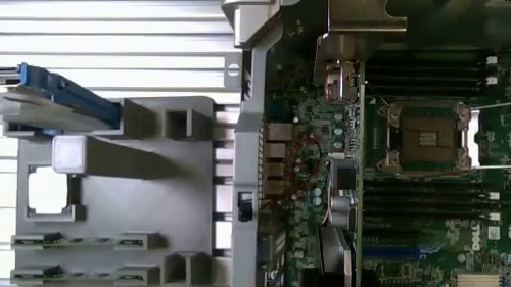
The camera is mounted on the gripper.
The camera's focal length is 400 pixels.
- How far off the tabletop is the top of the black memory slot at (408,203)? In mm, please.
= 18
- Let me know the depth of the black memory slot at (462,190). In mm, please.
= 404
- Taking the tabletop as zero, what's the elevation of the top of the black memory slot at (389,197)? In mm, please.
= 16
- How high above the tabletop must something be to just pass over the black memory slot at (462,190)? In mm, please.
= 16
